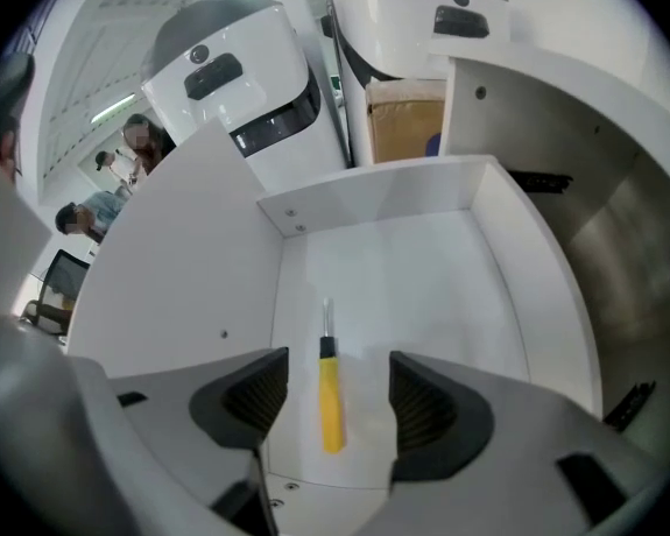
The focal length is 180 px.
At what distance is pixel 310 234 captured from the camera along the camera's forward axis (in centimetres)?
25.4

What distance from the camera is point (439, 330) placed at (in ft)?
0.511

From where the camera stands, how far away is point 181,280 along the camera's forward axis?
10.3 centimetres

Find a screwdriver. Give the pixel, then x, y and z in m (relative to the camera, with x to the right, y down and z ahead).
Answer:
(331, 403), at (-0.004, 0.129, 0.143)

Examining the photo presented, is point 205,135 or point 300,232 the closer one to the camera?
point 205,135

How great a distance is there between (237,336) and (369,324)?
132mm

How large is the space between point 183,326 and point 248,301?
0.076 m

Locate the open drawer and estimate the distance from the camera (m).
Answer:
[431,280], 0.180 m

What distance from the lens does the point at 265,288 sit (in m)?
0.203

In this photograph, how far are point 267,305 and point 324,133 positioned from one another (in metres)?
0.604

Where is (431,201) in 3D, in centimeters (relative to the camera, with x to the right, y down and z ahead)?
(12.4, -8.6, 19.9)

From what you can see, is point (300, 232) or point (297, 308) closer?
point (297, 308)

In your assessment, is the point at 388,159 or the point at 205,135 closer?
the point at 205,135

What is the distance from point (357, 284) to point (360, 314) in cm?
3.4

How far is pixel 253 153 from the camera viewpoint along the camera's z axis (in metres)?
0.468

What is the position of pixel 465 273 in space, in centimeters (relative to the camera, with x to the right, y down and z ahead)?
(14.9, 0.7, 17.2)

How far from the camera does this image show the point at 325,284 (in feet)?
0.695

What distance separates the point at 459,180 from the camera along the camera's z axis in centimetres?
16.9

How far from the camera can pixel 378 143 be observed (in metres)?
0.253
